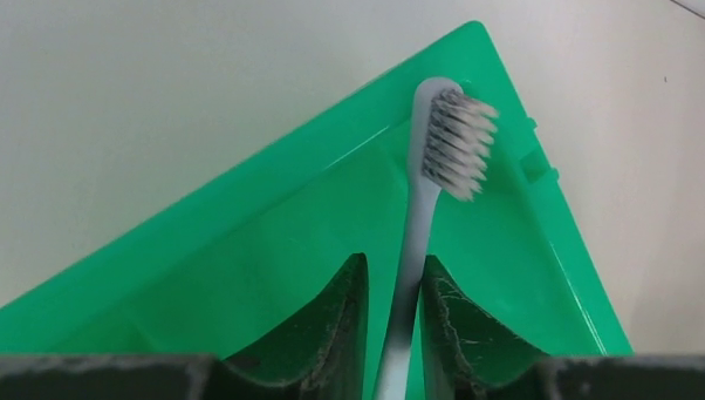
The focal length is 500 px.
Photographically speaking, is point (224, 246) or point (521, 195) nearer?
point (521, 195)

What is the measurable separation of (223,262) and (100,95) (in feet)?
0.202

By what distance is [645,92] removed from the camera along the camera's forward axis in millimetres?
210

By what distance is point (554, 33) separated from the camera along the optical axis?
0.194 metres

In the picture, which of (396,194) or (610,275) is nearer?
(396,194)

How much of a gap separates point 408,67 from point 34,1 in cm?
11.3

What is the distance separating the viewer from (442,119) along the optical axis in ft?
0.325

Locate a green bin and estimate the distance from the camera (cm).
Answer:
(287, 225), 17.2 cm

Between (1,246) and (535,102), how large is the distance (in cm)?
18.6

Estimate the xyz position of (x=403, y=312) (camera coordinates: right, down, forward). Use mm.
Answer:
(13, 28, 125)

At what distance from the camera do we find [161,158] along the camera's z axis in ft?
0.531

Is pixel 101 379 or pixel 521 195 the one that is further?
pixel 521 195

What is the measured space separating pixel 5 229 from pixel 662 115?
251 mm

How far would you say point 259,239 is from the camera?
170mm

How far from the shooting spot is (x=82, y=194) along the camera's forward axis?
157 millimetres

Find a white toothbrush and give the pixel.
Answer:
(439, 143)

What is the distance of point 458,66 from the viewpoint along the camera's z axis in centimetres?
10.3

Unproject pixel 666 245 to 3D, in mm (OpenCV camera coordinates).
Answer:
(149, 22, 225)

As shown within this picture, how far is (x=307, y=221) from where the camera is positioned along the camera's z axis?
0.174m
